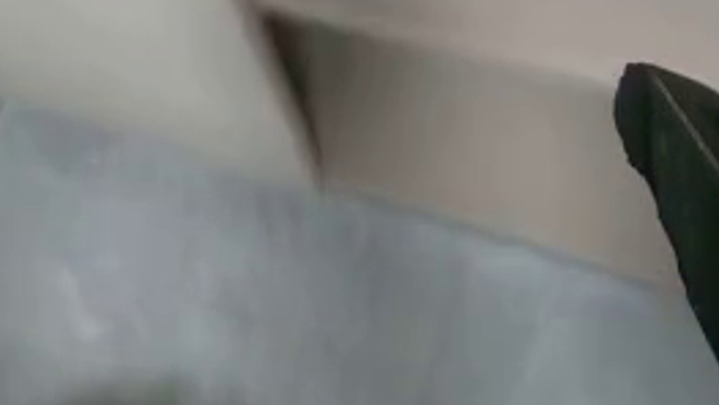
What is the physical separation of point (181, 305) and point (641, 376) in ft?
1.388

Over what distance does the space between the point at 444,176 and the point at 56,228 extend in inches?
17.18

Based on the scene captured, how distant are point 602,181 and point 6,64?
20.33 inches

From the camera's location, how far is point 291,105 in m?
0.648

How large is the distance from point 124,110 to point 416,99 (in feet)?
0.837

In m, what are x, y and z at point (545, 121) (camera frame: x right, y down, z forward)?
(0.150, -0.069, 0.770)

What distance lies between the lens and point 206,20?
53.2 centimetres

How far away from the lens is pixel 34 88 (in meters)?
0.796

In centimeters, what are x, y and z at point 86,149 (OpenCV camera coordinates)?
(-30.6, -5.8, 96.6)

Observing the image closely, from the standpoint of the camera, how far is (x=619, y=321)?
0.843 metres

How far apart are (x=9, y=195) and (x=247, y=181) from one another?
0.905 ft

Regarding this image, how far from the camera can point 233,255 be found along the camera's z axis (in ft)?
2.986

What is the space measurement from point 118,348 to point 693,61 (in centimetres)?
61.9

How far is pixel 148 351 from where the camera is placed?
0.889 m

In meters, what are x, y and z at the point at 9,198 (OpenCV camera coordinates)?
(-0.392, -0.003, 0.960)

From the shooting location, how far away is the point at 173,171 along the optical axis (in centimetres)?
94.8

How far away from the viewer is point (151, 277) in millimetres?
914

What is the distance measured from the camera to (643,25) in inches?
19.74
